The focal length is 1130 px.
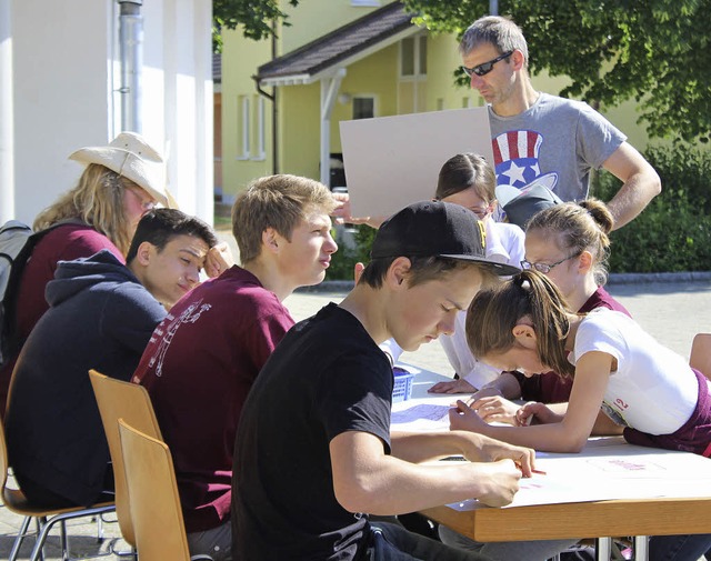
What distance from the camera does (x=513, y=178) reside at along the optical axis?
474 centimetres

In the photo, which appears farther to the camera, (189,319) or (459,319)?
(459,319)

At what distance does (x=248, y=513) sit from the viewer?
2.33 metres

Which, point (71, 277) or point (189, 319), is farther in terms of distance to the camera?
point (71, 277)

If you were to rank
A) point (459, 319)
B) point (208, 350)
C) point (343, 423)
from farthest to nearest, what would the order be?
point (459, 319) → point (208, 350) → point (343, 423)

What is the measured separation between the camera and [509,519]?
2318 millimetres

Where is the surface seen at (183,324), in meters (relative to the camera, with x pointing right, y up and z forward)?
(-0.44, -0.12, 2.93)

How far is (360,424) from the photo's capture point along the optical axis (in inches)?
82.9

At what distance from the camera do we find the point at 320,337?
2260mm

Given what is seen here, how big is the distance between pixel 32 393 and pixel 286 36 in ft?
94.9

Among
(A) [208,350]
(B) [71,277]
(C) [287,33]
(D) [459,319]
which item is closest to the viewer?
(A) [208,350]

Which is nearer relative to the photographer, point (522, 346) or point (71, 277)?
point (522, 346)

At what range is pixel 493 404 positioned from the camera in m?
3.25

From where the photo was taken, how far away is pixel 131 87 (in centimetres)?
838

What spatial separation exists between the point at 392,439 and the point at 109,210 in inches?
87.0

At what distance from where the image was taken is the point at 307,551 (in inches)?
89.6

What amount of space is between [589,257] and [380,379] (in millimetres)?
1474

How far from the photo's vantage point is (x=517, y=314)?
294 centimetres

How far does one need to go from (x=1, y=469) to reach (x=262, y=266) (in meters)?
1.03

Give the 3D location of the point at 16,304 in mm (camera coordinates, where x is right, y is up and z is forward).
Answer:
(-1280, -92, 4273)

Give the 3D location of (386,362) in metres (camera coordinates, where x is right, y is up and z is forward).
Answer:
(0.06, -0.16, 2.25)

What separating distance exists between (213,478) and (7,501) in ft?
3.45

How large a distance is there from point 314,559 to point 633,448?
1.06 meters
